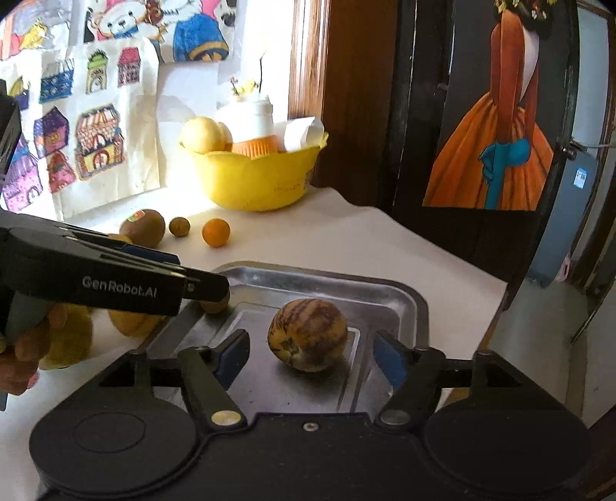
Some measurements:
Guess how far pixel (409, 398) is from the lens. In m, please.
0.063 m
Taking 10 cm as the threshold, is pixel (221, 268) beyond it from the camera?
yep
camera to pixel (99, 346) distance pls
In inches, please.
7.5 in
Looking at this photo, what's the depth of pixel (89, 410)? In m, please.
0.047 m
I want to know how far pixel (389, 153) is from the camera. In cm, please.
59.2 cm
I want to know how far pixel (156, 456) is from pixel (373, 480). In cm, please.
4.0 cm
